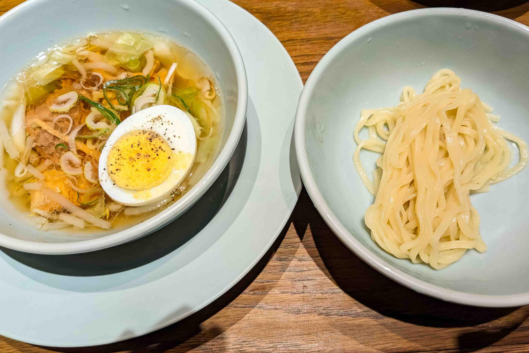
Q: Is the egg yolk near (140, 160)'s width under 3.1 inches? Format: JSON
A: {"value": true}
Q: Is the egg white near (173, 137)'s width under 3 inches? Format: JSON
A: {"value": true}
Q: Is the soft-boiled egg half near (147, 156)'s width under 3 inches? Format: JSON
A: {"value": true}
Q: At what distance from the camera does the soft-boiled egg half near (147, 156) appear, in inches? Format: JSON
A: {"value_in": 7.7}
